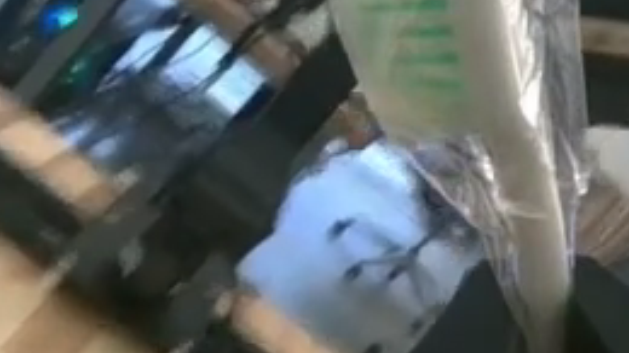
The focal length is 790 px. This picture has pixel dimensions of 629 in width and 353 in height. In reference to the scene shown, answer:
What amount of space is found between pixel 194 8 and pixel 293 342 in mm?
1165

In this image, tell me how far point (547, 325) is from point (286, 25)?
6.240 feet

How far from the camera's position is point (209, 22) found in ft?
5.89

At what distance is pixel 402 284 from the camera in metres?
3.62

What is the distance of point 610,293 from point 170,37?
2.93m

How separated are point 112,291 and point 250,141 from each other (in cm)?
15.5

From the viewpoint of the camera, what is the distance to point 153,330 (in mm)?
644

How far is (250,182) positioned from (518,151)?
52.8 centimetres

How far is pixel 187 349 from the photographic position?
25.29 inches

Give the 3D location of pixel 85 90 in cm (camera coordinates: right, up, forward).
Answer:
(-66.7, 26.1, 251.4)

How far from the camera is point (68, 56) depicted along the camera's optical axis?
6.287 ft

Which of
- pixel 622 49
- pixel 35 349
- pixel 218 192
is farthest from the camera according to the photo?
pixel 218 192

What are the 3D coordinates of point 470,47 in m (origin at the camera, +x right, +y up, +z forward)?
(0.016, 0.013, 0.078)

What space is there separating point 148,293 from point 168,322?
0.03 metres

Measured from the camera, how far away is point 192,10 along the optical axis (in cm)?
179.6

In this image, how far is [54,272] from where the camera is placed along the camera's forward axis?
24.45 inches

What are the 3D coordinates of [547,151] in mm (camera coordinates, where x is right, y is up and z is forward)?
(25, 3, 82)

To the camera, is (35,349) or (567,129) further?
(35,349)

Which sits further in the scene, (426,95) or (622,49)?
(622,49)

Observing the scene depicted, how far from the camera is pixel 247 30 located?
1791 millimetres

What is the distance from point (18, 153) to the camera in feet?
2.38

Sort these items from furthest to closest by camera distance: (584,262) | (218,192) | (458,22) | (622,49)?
(218,192)
(622,49)
(584,262)
(458,22)
